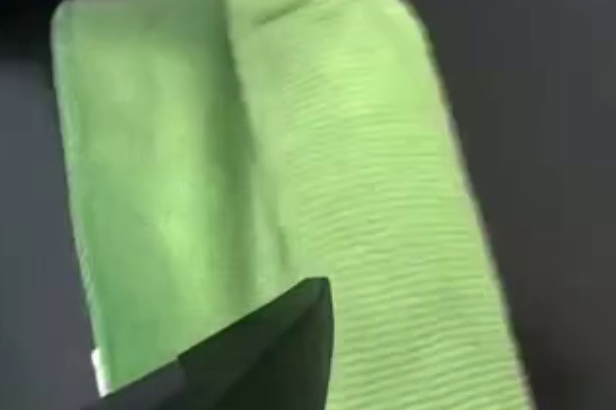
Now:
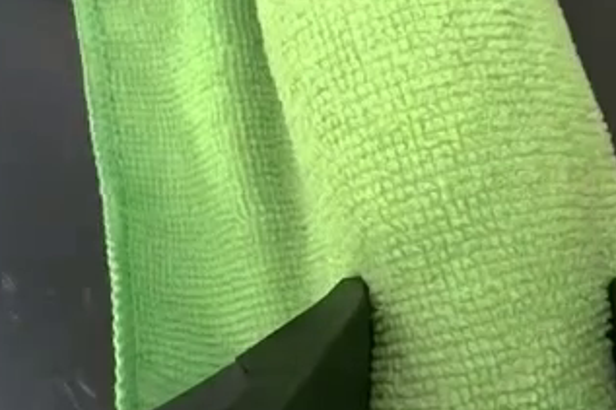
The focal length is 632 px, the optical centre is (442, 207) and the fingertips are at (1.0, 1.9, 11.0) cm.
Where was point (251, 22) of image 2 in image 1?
[230, 172]
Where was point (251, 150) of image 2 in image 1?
[226, 287]
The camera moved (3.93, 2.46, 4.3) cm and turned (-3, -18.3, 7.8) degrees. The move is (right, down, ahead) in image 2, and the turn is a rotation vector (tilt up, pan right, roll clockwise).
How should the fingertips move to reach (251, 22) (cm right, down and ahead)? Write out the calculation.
Same point in image 1: (230, 172)
Lens distortion: small
Corrected for the turn = (230, 172) rotated by (3, 18.3, -7.8) degrees = (434, 156)
Parallax in x = 434 - 251 = 183 px
Pixels from centre = 434 - 442 = -8 px
Depth = (focal length × move right - pixels from centre × move ahead) / parallax = (632 × 3.93 - (-8) × 4.3) / 183 = (2483.76 - (-34.4)) / 183 = 2518.16 / 183 = 13.8 cm
Right of the camera = (x - centre x) × depth / focal length = (251 - 442) × 13.8 / 632 = -4.2 cm
Down from the camera = (y - centre y) × depth / focal length = (22 - 207) × 13.8 / 632 = -4.0 cm
From the fingertips = (right, down, depth) - fingertips = (-4.2, -4.0, 13.8) - (1.0, 1.9, 11.0) = (-5.2, -5.9, 2.8) cm
Is that point where the fingertips would close? no
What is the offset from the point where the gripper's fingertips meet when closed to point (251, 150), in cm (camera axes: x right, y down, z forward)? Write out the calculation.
Same point in image 1: (226, 287)
Lens distortion: small
Corrected for the turn = (226, 287) rotated by (3, 18.3, -7.8) degrees = (446, 264)
Parallax in x = 446 - 251 = 195 px
Pixels from centre = 446 - 442 = 4 px
Depth = (focal length × move right - pixels from centre × move ahead) / parallax = (632 × 3.93 - 4 × 4.3) / 195 = (2483.76 - 17.2) / 195 = 2466.56 / 195 = 12.6 cm
Right of the camera = (x - centre x) × depth / focal length = (251 - 442) × 12.6 / 632 = -3.8 cm
Down from the camera = (y - centre y) × depth / focal length = (150 - 207) × 12.6 / 632 = -1.1 cm
From the fingertips = (right, down, depth) - fingertips = (-3.8, -1.1, 12.6) - (1.0, 1.9, 11.0) = (-4.8, -3.0, 1.6) cm
Is that point where the fingertips would close? no
